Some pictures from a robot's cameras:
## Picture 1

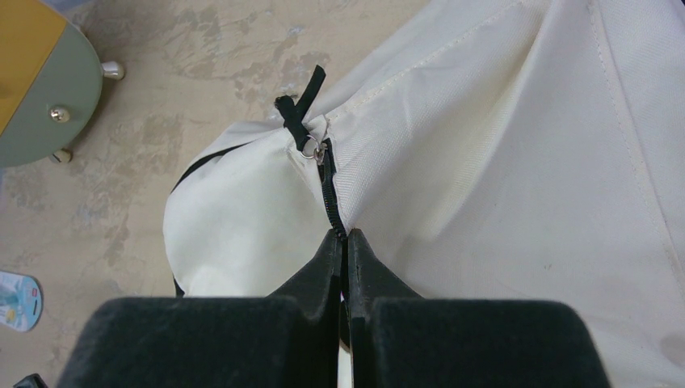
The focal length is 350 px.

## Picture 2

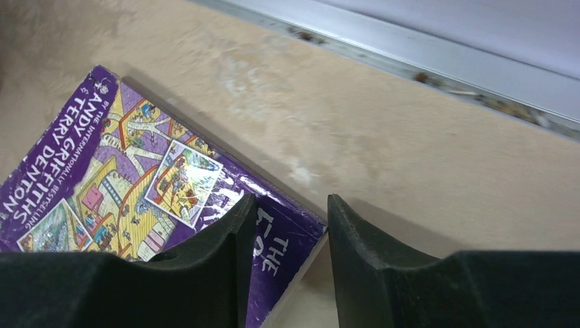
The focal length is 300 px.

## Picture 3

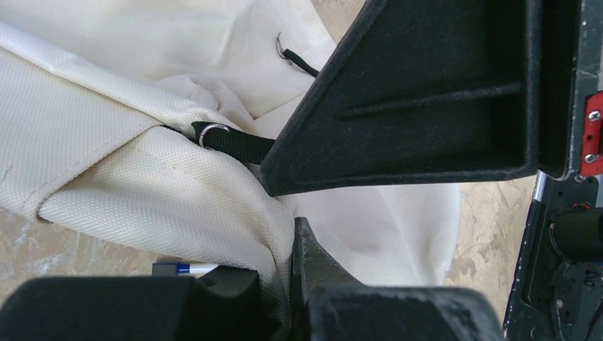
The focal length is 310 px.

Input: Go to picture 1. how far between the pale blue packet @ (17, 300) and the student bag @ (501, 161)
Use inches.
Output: The real-world distance between the pale blue packet @ (17, 300) and the student bag @ (501, 161) is approximately 27.4in.
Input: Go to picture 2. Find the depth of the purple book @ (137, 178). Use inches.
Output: Along the camera's viewing axis, the purple book @ (137, 178) is 7.2in out.
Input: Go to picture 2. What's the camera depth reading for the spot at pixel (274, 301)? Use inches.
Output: The depth at the spot at pixel (274, 301) is 5.9in.
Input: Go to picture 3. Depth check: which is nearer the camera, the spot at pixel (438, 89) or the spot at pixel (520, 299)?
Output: Comparing how far the spot at pixel (438, 89) and the spot at pixel (520, 299) are from the camera, the nearer is the spot at pixel (438, 89).
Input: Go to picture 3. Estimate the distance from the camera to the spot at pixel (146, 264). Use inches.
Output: Measured from the camera, the spot at pixel (146, 264) is 11.3in away.
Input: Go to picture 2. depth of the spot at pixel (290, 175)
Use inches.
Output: In camera coordinates, the spot at pixel (290, 175) has a depth of 6.8in.
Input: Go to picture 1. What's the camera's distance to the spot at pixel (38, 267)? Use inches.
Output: Along the camera's viewing axis, the spot at pixel (38, 267) is 20.5in out.
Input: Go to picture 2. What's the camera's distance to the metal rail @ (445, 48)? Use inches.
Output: Relative to the camera, the metal rail @ (445, 48) sits at a depth of 6.5in.
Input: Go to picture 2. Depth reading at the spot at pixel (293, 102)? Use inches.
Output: The distance from the camera to the spot at pixel (293, 102) is 7.1in.
